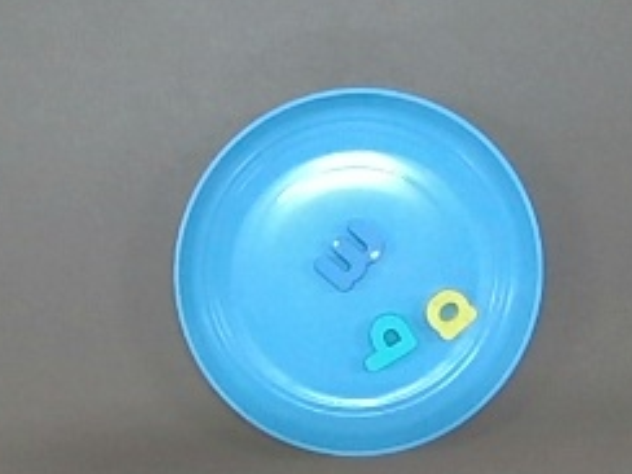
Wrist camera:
Before I do anything, I need to know how wide the blue plate at x=358, y=244 is.
7.8in.
how far away is the blue plate at x=358, y=244 from the camera in this shot
21.7in.
